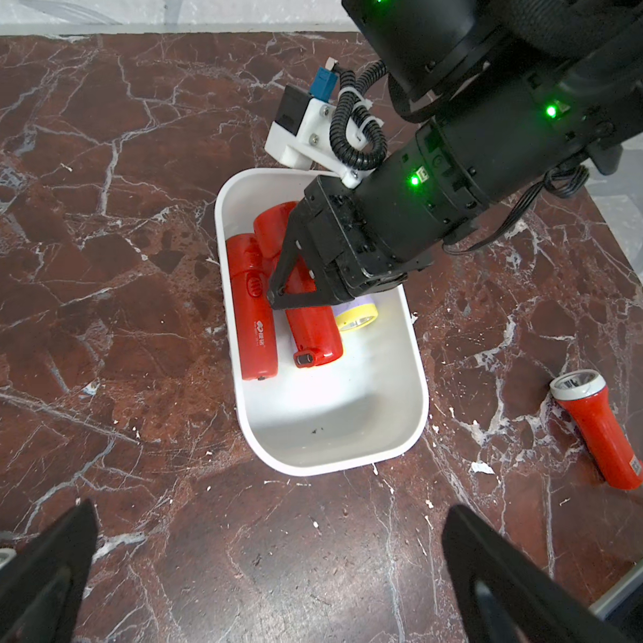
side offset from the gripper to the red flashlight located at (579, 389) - 333 millimetres to the right
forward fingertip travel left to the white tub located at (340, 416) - 206 millimetres
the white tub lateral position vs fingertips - 69 millimetres to the right
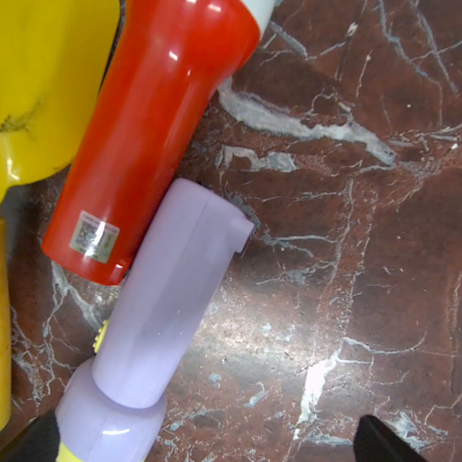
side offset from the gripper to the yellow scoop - 67 millimetres to the left
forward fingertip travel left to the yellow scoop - 73 millimetres
